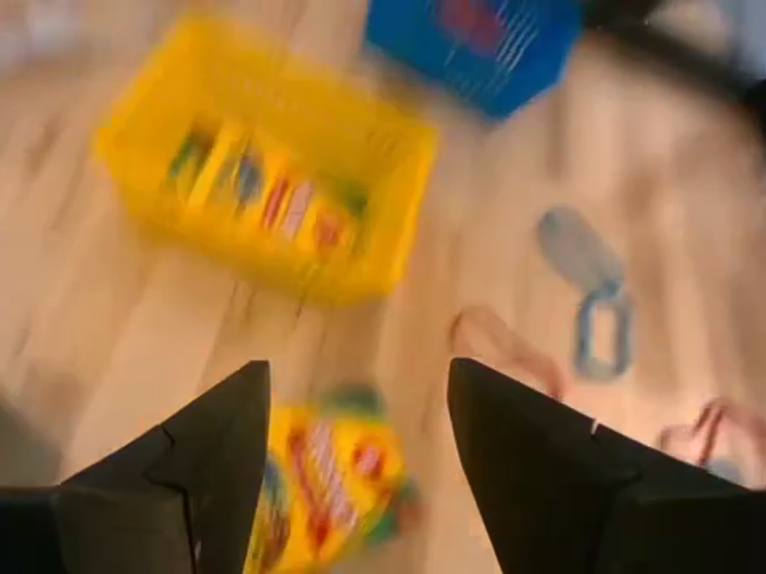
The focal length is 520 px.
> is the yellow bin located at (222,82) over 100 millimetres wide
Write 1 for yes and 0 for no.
1
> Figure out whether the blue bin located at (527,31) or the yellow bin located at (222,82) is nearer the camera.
the yellow bin
